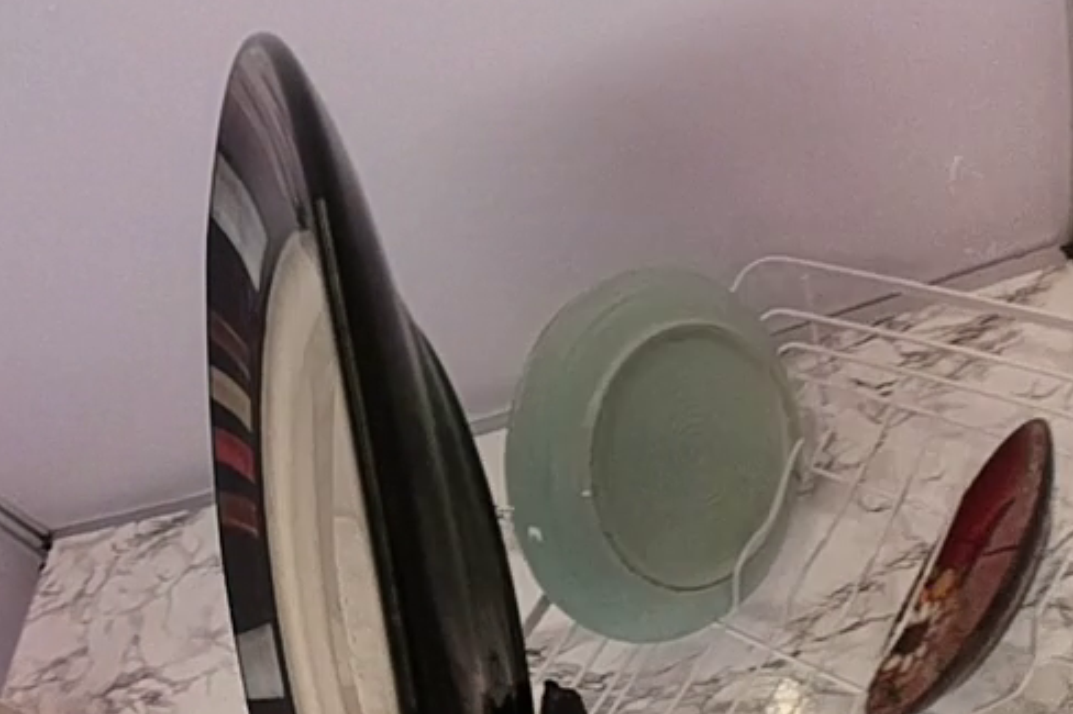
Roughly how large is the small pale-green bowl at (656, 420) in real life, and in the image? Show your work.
True size ≈ 18.9 cm
Opposite edges: (622, 637), (680, 271)
Apparent size = √((680 - 622)² + (637 - 271)²) = 371 px
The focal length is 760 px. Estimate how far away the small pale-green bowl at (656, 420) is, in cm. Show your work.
Distance = focal length × true size / apparent size = 760 × 18.9 / 371 = 38.7 cm
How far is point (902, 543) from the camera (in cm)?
38.3
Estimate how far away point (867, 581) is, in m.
0.381
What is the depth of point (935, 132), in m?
0.403
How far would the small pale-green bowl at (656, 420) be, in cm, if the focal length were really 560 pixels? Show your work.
Distance = focal length × true size / apparent size = 560 × 18.9 / 371 = 28.5 cm
